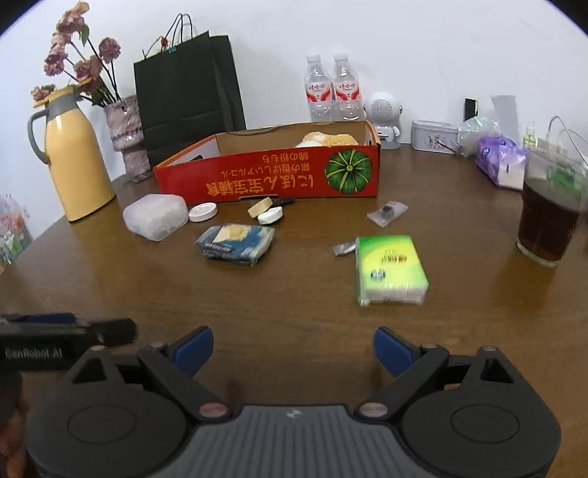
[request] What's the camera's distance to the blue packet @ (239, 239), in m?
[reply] 0.265
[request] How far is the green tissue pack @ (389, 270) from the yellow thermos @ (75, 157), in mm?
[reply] 624
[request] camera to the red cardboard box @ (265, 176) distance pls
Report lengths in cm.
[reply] 34.3
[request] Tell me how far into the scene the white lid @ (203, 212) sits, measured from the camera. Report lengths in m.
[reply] 0.340
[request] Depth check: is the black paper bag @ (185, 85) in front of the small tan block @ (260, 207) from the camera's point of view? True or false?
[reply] False.
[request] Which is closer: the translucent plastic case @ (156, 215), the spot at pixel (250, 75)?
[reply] translucent plastic case @ (156, 215)
